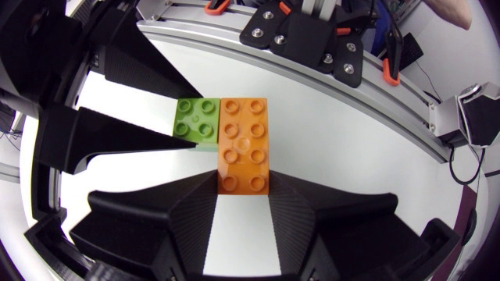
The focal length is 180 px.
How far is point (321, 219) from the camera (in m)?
0.037
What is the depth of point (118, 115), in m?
0.234
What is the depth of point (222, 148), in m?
0.112
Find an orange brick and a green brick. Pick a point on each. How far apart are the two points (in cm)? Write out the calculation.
Orange brick: at (244, 140), depth ~ 11.3 cm
Green brick: at (197, 112), depth ~ 12.0 cm
Offset in the image plane ~ 3.7 cm
Depth offset = 12.0 - 11.3 = 0.7 cm
Total distance = sqrt(offset in the image plane**2 + depth offset**2) = sqrt(3.7**2 + 0.7**2) = 3.8 cm
